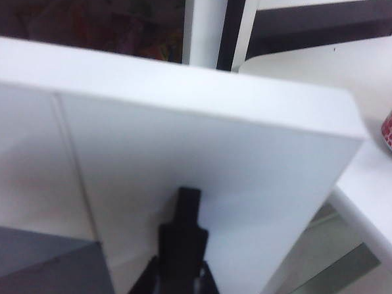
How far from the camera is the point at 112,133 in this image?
76 millimetres

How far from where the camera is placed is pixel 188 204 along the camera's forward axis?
89mm

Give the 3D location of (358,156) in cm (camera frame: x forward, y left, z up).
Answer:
(22.9, -12.5, -0.8)

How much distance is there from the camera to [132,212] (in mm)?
96

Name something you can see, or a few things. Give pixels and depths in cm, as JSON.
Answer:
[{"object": "white panel", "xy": [204, 169], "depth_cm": 8.7}]

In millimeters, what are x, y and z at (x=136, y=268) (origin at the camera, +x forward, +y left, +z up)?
(112, 22, -46)

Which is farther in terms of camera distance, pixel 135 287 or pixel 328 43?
pixel 328 43

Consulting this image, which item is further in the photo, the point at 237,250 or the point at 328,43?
the point at 328,43

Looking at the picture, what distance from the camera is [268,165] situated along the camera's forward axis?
88mm

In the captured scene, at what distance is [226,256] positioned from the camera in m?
0.116

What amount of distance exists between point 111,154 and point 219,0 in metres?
0.228

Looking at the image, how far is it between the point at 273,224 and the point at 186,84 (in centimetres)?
6.2

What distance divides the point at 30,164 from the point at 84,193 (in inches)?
0.66

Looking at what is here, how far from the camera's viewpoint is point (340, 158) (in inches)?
3.50

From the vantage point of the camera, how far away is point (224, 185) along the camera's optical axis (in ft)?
0.301

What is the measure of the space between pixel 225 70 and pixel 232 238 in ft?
0.775

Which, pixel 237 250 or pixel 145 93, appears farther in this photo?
pixel 237 250

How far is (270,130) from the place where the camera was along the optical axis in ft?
0.260
